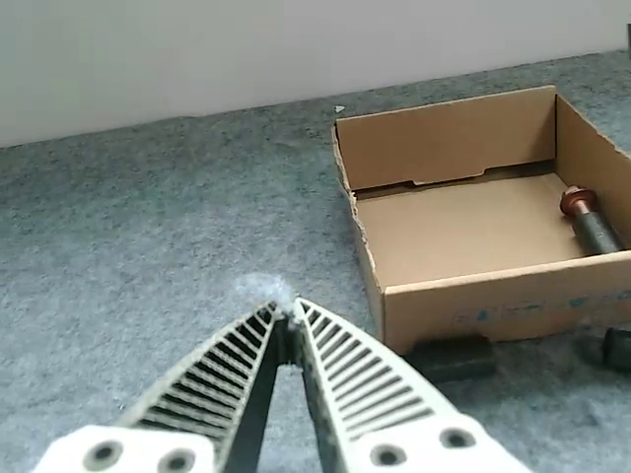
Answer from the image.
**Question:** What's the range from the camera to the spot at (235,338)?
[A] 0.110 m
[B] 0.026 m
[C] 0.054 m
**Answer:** A

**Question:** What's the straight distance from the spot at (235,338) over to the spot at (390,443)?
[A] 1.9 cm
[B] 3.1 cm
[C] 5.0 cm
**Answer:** C

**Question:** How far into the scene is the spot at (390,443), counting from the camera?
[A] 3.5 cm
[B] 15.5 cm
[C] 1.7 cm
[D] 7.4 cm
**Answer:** D

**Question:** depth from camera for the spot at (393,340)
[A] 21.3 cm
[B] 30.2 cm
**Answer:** A

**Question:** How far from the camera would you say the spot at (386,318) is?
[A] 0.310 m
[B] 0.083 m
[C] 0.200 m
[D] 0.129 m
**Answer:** C

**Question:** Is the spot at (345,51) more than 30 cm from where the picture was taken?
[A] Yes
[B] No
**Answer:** A

